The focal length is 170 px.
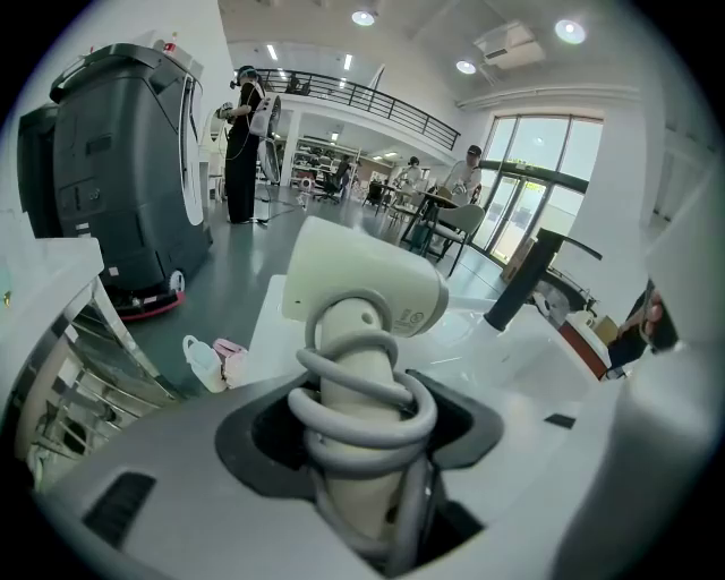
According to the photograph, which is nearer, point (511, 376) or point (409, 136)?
point (511, 376)

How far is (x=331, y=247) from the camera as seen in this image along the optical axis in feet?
0.309

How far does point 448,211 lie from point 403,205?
1503 millimetres

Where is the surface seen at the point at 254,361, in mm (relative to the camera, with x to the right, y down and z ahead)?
(-81, 55, 111)

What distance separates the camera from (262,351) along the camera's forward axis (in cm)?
12.0

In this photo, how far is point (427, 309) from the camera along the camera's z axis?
118mm

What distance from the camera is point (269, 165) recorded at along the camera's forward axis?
1.251 metres

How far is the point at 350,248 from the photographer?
9.7 cm

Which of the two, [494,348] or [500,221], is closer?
[494,348]

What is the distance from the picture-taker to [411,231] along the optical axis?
2.363 meters

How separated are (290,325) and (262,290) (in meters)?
0.800

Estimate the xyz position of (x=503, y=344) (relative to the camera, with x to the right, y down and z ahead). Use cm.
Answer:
(22.4, 8.9, 21.7)

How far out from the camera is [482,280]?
7.131ft

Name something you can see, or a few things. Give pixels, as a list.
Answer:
- handle (361,391)

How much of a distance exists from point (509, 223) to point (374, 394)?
5319 millimetres

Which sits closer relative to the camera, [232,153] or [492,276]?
[232,153]

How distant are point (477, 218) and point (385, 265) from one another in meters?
1.778

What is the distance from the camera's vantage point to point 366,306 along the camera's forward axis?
0.095m
